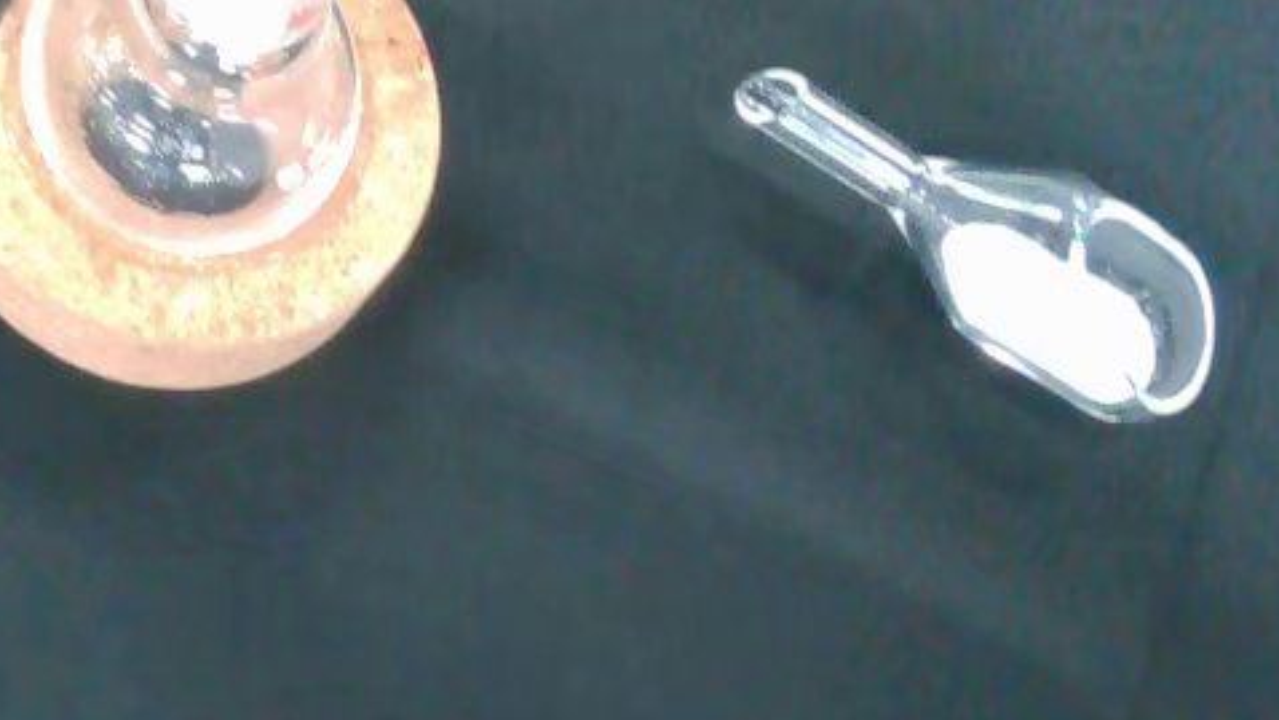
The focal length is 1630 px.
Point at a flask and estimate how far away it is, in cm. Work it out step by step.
Position in the image: (185, 140)
Opposite edges: (22, 81), (359, 81)
Apparent span = 359 - 22 = 337 px
Real span ≈ 4.9 cm
Distance = focal length × real span / apparent span = 1630 × 4.9 / 337 = 23.7 cm
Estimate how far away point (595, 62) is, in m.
0.305
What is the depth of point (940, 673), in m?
0.309
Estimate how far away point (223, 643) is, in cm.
26.7
